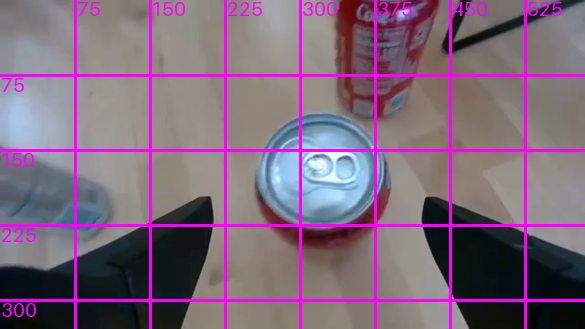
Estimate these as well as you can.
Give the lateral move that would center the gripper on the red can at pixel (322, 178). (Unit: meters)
right: 0.003 m
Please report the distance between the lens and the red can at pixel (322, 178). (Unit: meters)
roughly 0.134 m
